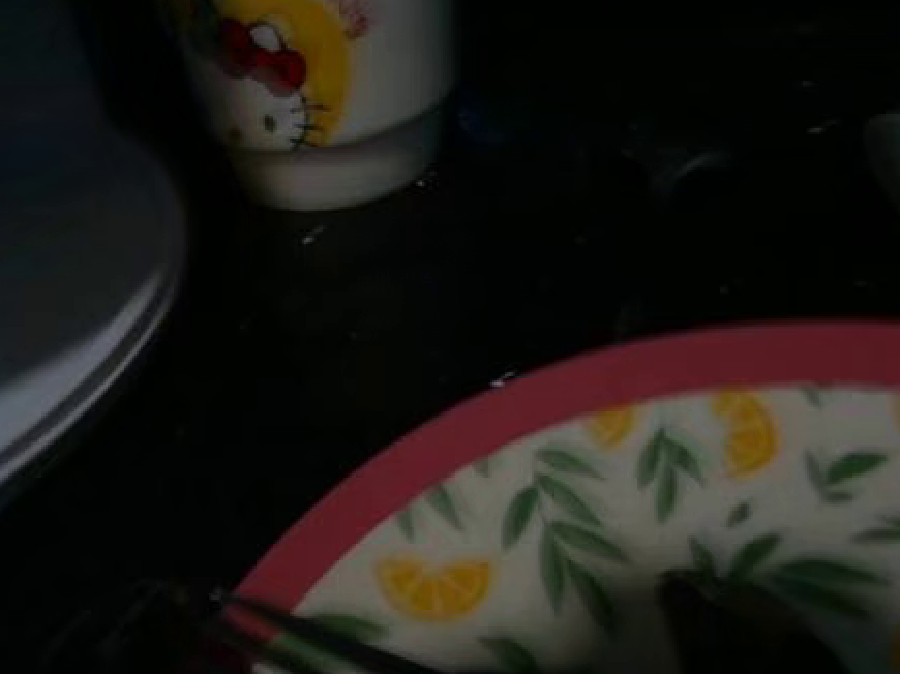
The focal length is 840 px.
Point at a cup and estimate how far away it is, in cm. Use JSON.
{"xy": [321, 60], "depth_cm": 21.0}
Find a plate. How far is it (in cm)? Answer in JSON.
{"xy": [826, 464], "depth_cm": 12.0}
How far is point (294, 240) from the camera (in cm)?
22.2
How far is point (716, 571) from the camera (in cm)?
11.6
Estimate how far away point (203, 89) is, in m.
0.223
